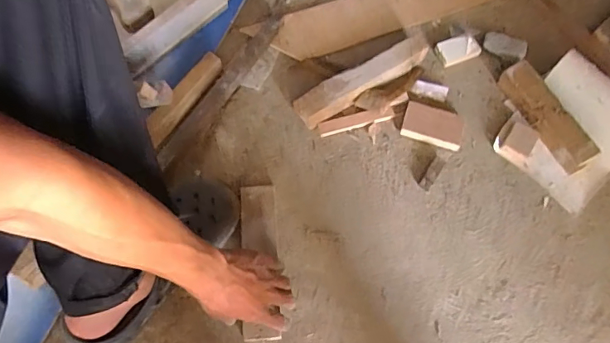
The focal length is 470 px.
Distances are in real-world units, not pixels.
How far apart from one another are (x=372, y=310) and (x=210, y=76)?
435 mm

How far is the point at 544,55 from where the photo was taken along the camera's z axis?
861mm

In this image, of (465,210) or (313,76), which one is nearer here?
(465,210)

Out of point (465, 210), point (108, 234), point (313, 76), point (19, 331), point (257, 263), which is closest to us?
point (108, 234)

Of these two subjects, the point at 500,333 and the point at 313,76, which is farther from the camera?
the point at 313,76

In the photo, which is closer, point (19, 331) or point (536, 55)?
point (19, 331)

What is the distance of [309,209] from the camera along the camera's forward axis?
717 mm

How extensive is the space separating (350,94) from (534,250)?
14.31 inches

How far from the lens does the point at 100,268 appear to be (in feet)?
1.573

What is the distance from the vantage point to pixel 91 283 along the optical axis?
0.494 metres

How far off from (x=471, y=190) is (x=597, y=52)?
1.223 ft

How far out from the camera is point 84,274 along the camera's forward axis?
48.3 centimetres

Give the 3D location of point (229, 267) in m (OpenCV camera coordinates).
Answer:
(-0.084, 0.106, 0.524)

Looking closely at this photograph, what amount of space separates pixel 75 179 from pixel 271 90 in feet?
1.715

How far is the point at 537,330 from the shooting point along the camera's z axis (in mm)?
659

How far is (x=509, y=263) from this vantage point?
0.694m

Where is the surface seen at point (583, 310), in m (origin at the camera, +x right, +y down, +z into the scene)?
(0.395, 0.197, 0.669)

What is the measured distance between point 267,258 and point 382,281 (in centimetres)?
19.1

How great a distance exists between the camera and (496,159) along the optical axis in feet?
2.479

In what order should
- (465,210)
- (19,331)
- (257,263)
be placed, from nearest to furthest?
1. (257,263)
2. (19,331)
3. (465,210)

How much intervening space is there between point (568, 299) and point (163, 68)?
71.9 cm

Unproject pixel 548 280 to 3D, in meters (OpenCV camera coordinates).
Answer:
(0.353, 0.158, 0.685)

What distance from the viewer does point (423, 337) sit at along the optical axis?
25.70 inches
